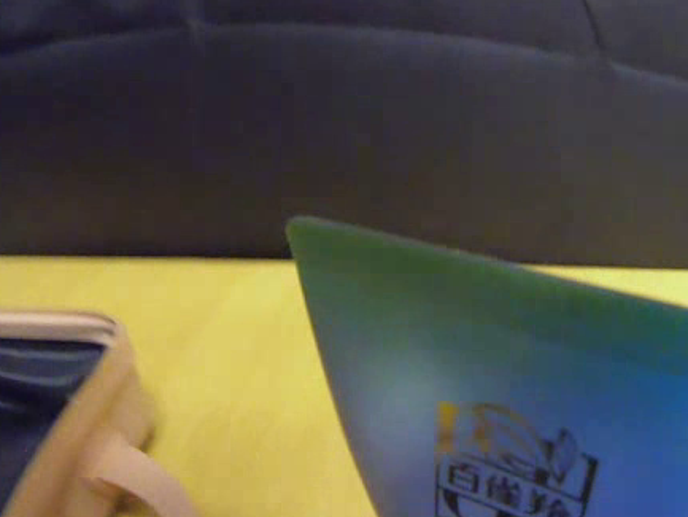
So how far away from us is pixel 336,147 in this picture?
41.9 cm.
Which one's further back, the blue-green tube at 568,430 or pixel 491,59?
Probably pixel 491,59.
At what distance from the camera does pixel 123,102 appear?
Around 40.9 cm.
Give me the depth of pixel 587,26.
32.4 cm, roughly.
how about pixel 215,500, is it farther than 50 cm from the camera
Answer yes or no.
No.
